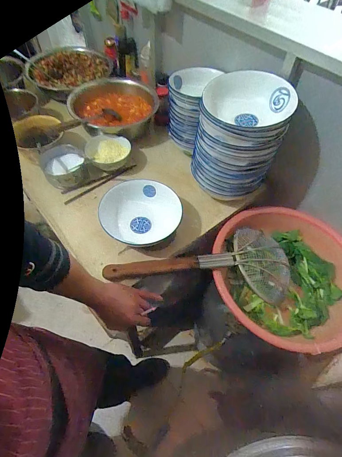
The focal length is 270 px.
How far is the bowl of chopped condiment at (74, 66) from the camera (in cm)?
112.4
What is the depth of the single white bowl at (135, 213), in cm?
74.7
